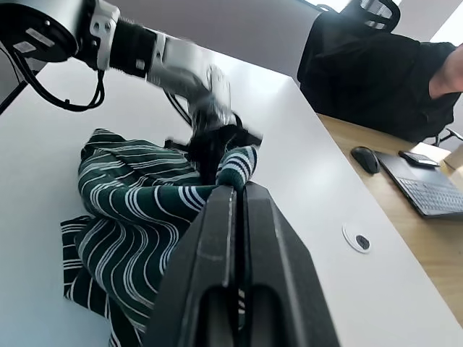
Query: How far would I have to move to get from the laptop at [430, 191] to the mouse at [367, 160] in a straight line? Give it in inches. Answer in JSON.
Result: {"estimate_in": 9.0}
